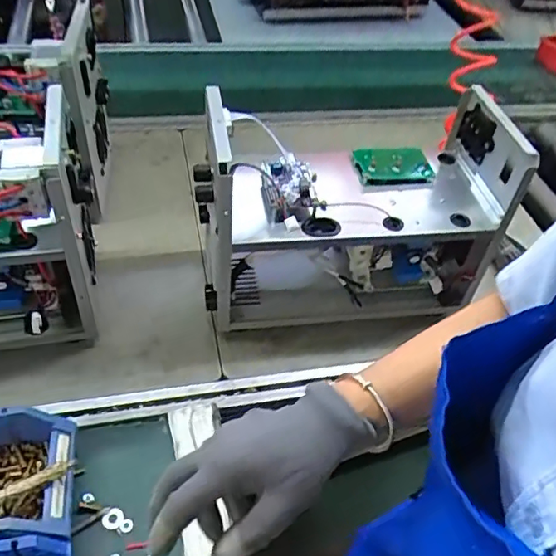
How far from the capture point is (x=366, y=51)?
1.464 m

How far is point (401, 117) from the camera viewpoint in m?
1.226

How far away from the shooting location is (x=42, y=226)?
2.017 ft

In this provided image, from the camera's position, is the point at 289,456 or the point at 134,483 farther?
the point at 134,483

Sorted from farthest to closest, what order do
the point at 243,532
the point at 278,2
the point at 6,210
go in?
the point at 278,2, the point at 6,210, the point at 243,532

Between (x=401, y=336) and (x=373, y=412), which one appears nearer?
(x=373, y=412)

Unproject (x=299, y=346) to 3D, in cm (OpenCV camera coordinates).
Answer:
(3.0, 9.4, 76.0)

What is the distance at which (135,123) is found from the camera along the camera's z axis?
1107 mm

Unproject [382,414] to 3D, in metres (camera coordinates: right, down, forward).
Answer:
(0.075, 0.099, 0.401)

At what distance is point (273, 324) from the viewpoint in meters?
0.771

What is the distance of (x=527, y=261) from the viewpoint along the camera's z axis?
42.3 centimetres

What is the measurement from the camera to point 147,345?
739mm

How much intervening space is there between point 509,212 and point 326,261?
0.782ft

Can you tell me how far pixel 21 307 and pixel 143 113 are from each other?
602mm

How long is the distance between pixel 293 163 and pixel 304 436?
1.405 ft

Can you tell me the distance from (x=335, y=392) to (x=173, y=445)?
0.945 ft

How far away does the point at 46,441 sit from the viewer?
584mm

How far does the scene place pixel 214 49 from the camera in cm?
145.2

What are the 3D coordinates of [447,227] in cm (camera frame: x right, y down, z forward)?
(21.3, -6.3, 69.6)

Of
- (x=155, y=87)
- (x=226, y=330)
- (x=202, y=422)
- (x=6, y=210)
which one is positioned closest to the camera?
(x=6, y=210)

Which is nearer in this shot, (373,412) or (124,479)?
(373,412)

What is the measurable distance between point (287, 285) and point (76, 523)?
1.333 feet

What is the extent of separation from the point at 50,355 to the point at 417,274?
19.84 inches
